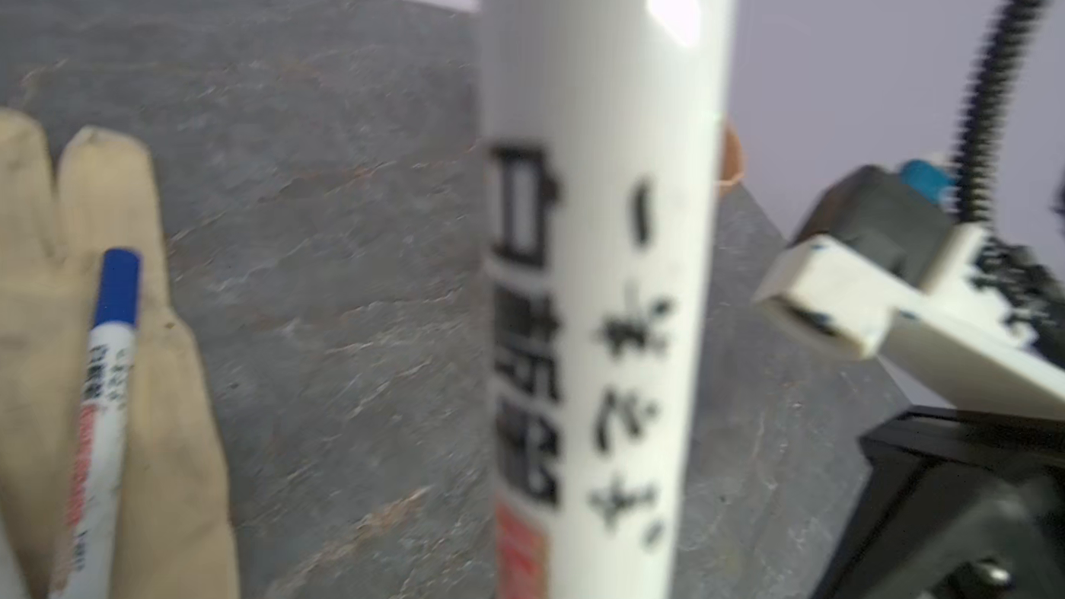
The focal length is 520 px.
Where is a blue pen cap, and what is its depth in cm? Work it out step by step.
Location: (119, 262)
Endpoints: (114, 320), (122, 248)
Apparent size = sqrt((122 - 114)^2 + (320 - 248)^2) = 72 px
True size ≈ 3.1 cm
Depth = focal length * true size / apparent size = 520 * 3.1 / 72 = 22.4 cm
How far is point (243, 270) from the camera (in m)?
0.263
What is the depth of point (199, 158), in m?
0.286
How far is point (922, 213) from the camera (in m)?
0.143
